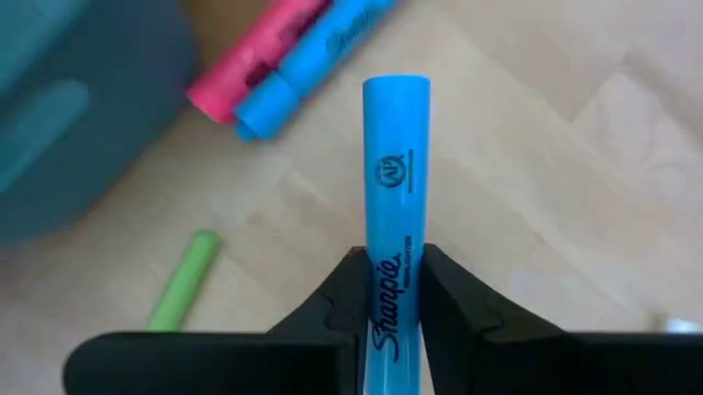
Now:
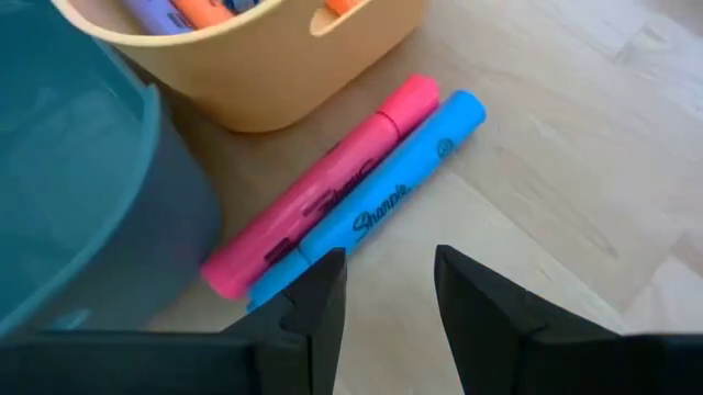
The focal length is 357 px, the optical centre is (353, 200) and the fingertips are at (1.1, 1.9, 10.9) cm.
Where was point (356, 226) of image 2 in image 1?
[329, 47]
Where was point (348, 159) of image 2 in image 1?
out of view
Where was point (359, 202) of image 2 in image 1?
[330, 23]
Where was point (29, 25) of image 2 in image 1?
out of view
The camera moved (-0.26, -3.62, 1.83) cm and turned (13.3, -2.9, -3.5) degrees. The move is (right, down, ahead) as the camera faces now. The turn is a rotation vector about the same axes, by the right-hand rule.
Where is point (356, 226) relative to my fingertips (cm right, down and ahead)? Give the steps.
Match in image 1: (329, 47)
Lens distortion: small
With the camera's turn undone = (329, 47) rotated by (-13.3, 2.9, 3.5) degrees = (354, 137)
Parallax in y = 137 - 226 = -89 px
Pixels from centre = 137 - 200 = -63 px
Depth = (focal length * move down - pixels from centre * move ahead) / parallax = (357 * (-3.62) - (-63) * 1.83) / (-89) = (-1292.34 - (-115.29)) / (-89) = -1177.05 / (-89) = 13.2 cm
Right of the camera = (x - centre x) * depth / focal length = (356 - 353) * 13.2 / 357 = 0.1 cm
Down from the camera = (y - centre y) * depth / focal length = (226 - 200) * 13.2 / 357 = 1.0 cm
Offset = (right, down, depth) - fingertips = (0.1, 1.0, 13.2) - (1.1, 1.9, 10.9) = (-1.0, -0.9, 2.3) cm
Between the fingers? no
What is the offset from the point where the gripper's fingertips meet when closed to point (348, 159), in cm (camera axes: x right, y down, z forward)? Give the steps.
Match in image 1: out of view, so can't triangulate
Depth by eye: about 14.8 cm
Right of the camera = (x - centre x) * depth / focal length = (348 - 353) * 14.8 / 357 = -0.2 cm
Down from the camera = (y - centre y) * depth / focal length = (159 - 200) * 14.8 / 357 = -1.7 cm
Offset = (right, down, depth) - fingertips = (-0.2, -1.7, 14.8) - (1.1, 1.9, 10.9) = (-1.3, -3.6, 3.9) cm
Between the fingers? no
